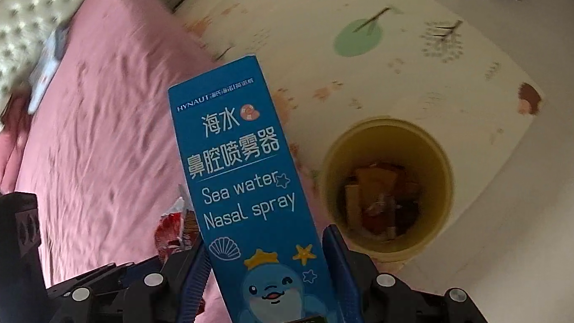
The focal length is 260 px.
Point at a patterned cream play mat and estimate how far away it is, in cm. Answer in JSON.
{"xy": [354, 52], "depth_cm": 83.5}
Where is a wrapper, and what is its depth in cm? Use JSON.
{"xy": [174, 224], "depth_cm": 17.9}
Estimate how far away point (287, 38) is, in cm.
96.9
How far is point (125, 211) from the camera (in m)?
0.406
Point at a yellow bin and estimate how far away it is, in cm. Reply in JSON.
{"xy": [387, 182], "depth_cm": 67.1}
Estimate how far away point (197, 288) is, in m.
0.083
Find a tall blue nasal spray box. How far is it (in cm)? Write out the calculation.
Location: (245, 178)
Edges: (209, 257), (313, 223)
Apparent size = √((313 - 209)² + (257 - 223)²) = 109 px
Physical size ≈ 4.4 cm
Depth = focal length × physical size / apparent size = 260 × 4.4 / 109 = 10.5 cm
